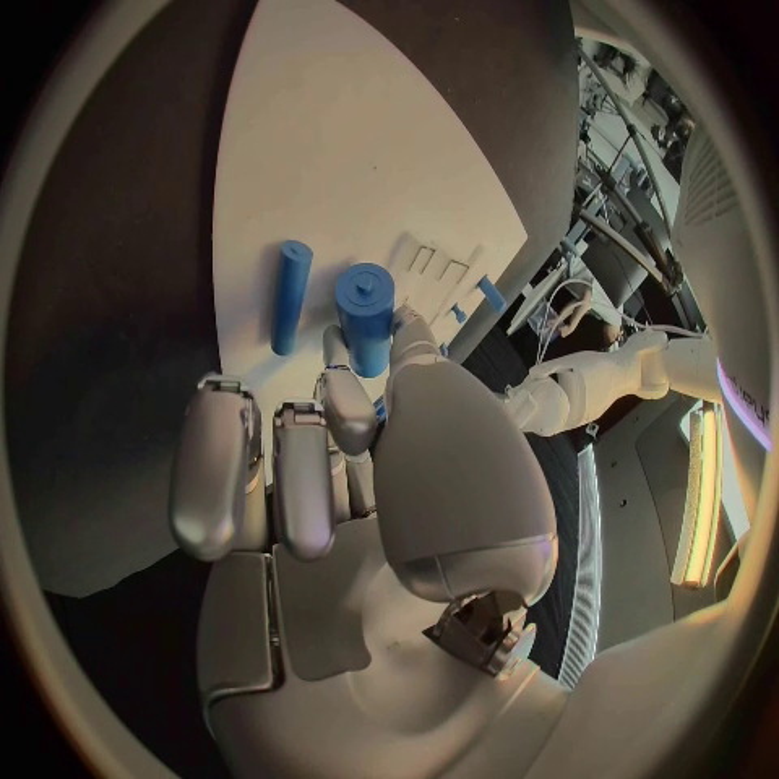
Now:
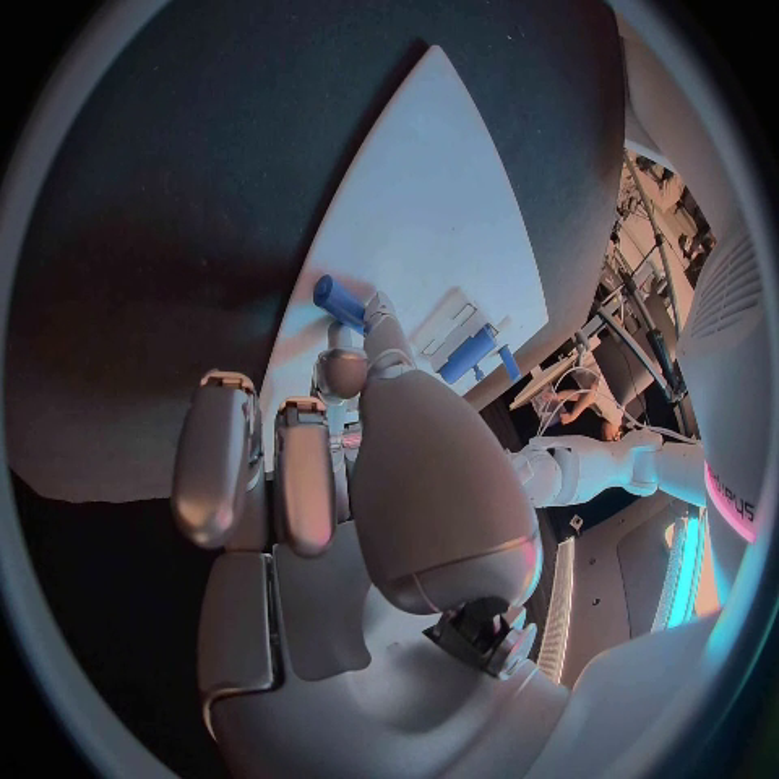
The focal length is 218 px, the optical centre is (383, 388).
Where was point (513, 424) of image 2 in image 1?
[513, 347]
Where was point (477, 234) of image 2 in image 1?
[412, 163]
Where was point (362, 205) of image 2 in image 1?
[250, 192]
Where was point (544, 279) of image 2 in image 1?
[512, 193]
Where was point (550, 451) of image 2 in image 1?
[553, 377]
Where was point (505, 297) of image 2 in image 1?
[470, 225]
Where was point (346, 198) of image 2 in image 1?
[229, 195]
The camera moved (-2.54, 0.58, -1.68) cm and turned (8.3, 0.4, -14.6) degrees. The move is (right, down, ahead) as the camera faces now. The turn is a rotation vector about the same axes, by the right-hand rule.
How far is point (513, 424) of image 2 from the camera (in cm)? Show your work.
Same point in image 1: (513, 347)
Lens distortion: too large to triangulate
Estimated depth: about 220.6 cm
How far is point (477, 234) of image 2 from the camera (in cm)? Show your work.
Same point in image 1: (412, 163)
Lens distortion: too large to triangulate
Estimated depth: about 12.3 cm
